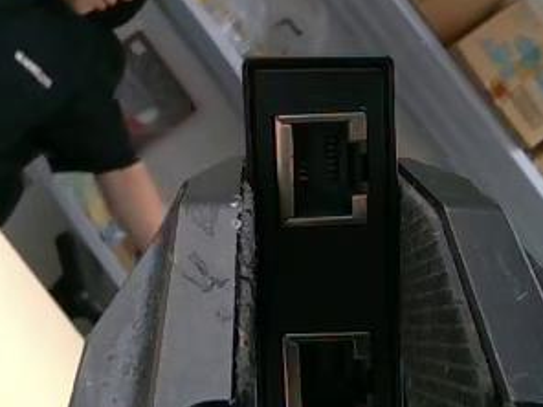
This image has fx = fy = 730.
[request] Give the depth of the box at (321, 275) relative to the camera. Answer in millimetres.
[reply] Looking through the camera, the box at (321, 275) is about 97mm away.
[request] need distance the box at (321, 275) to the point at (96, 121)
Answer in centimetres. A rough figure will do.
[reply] Measured point to point, the box at (321, 275) and the point at (96, 121) are 97cm apart.
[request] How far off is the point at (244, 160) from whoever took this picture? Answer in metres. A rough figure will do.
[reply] The camera sees the point at (244, 160) at a depth of 0.10m.
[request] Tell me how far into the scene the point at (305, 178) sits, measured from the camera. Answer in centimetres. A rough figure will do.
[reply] The point at (305, 178) is at a depth of 10cm.
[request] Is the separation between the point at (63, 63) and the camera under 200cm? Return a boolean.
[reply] true
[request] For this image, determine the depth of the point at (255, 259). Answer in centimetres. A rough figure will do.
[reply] The z-distance from the camera to the point at (255, 259) is 10cm.
